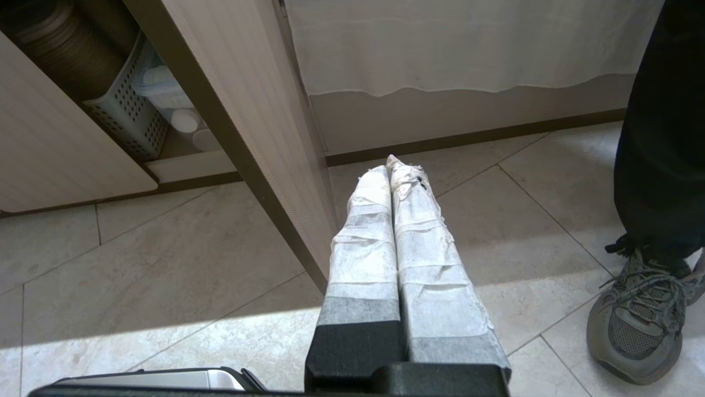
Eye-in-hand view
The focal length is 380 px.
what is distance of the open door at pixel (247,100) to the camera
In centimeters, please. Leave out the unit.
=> 27.7
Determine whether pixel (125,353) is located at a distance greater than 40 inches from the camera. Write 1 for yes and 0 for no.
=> 0
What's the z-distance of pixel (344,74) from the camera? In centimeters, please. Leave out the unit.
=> 68.6
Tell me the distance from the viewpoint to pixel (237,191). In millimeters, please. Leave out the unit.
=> 941
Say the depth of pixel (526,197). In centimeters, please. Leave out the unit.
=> 80.6
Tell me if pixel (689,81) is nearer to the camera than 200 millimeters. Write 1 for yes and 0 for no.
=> 0
